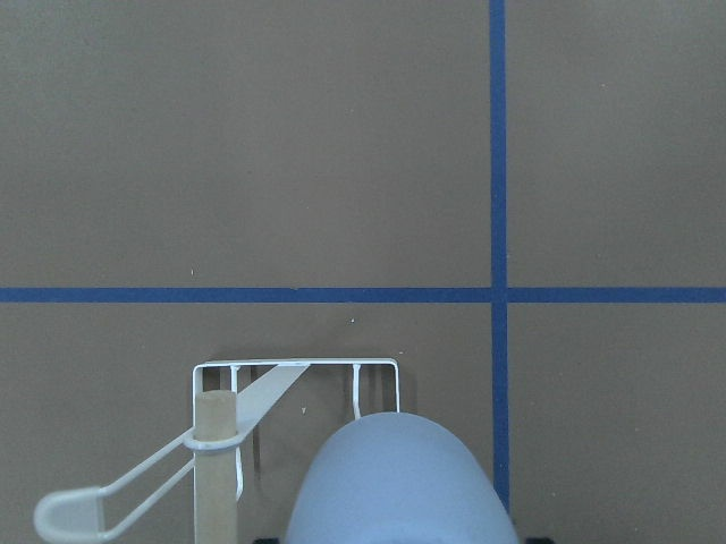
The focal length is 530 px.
Q1. Depth check: is the point at x=196, y=133 in front of the point at x=406, y=485 from the camera's point of view? True or false?
A1. False

Q2. what depth is the point at x=711, y=226 at
Give it in centimeters. Just the number.
A2. 33.5

Q3. Can you measure the point at x=711, y=226 to the point at x=310, y=309? Give it in centimeters. Just the number.
A3. 26.4

